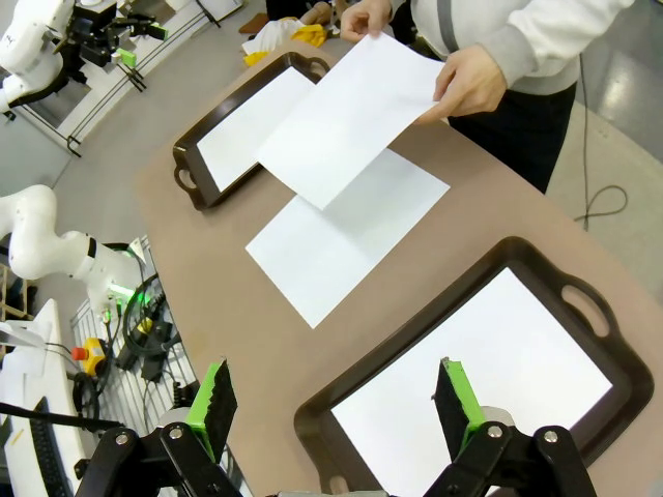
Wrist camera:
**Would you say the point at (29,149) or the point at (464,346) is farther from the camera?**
the point at (29,149)

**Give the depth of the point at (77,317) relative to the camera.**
~1006 mm

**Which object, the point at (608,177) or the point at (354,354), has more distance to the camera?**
the point at (608,177)

